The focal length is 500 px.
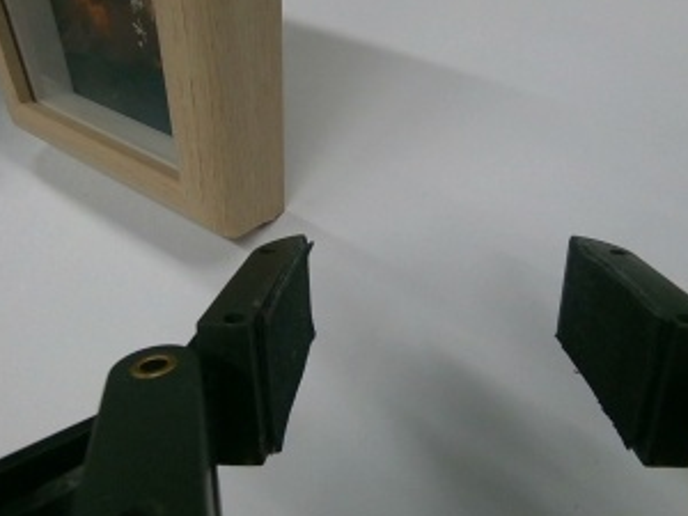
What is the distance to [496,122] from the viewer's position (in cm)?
17.9

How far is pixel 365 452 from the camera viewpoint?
0.415 ft

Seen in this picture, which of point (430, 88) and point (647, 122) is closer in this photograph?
point (647, 122)

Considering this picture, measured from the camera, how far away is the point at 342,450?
0.128m

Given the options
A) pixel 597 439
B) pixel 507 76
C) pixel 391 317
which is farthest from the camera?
pixel 507 76

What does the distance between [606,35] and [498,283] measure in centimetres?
12.9

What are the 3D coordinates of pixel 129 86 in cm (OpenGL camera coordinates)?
(-7.1, 5.7, -17.2)

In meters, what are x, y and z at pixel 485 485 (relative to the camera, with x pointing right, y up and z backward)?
(0.034, -0.055, -0.117)

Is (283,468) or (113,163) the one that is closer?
(283,468)

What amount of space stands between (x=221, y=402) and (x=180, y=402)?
1.3 cm

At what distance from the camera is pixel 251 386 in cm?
7.4

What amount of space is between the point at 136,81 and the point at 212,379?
0.424 feet

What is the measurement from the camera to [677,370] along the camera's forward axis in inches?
2.67

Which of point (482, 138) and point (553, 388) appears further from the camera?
point (482, 138)

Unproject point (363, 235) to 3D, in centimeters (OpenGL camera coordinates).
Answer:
(0.7, 0.7, -16.2)

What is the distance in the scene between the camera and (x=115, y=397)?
0.066m

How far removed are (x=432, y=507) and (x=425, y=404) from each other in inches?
0.97

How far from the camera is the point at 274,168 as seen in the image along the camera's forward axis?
0.528 feet

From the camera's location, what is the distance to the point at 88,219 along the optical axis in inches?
7.47

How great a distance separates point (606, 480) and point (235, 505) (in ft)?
0.295

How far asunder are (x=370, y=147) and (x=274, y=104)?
0.046 metres

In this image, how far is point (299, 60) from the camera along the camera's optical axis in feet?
0.716

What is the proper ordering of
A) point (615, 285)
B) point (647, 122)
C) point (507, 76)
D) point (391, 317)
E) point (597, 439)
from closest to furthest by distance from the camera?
point (615, 285) < point (597, 439) < point (391, 317) < point (647, 122) < point (507, 76)
